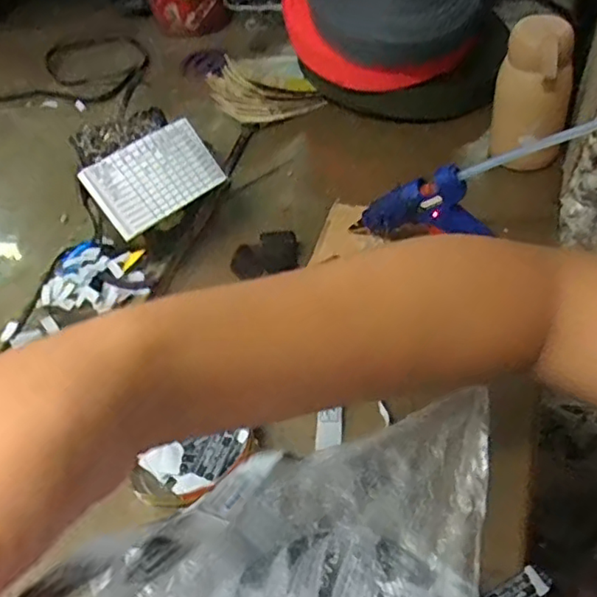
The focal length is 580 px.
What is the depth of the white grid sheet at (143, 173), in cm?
49.3
